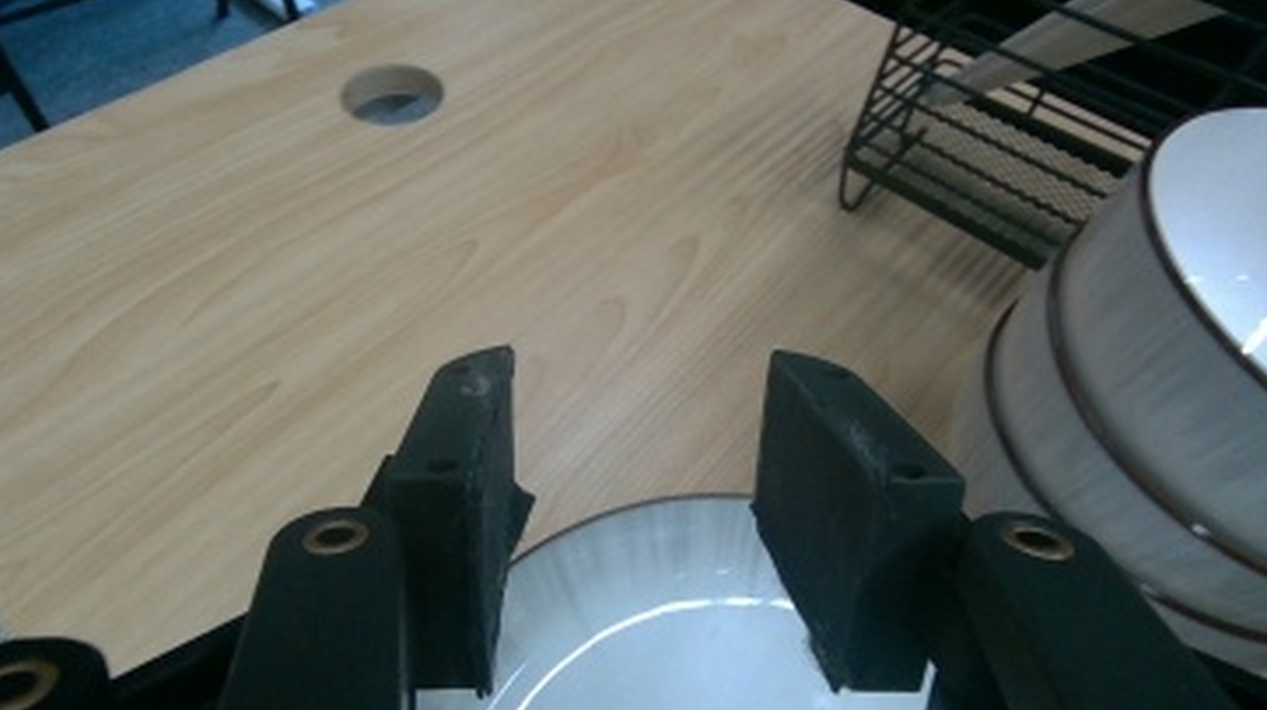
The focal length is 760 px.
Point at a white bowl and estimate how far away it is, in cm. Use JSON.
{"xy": [1184, 267], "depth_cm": 15.5}
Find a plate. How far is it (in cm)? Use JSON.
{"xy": [666, 704], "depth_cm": 20.2}
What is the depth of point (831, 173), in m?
0.349
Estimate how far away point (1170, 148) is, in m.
0.168
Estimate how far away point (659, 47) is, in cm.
40.3
